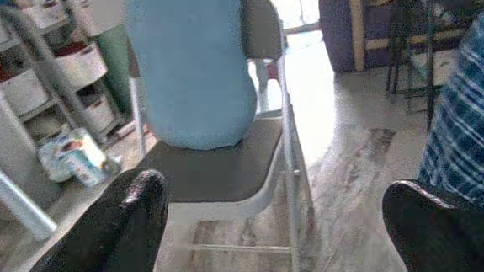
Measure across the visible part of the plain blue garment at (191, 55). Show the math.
True size ≈ 24.7 cm
Opposite edges: (139, 64), (242, 48)
Size in the image = √((242 - 139)² + (64 - 48)²) = 104 px
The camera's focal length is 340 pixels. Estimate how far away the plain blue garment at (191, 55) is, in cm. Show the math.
Distance = focal length · true size / size in the image = 340 · 24.7 / 104 = 80.8 cm
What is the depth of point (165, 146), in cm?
88.4
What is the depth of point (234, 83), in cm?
76.4
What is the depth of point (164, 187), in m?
0.098
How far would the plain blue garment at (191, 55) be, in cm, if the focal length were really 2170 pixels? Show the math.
Distance = focal length · true size / size in the image = 2170 · 24.7 / 104 = 515.4 cm
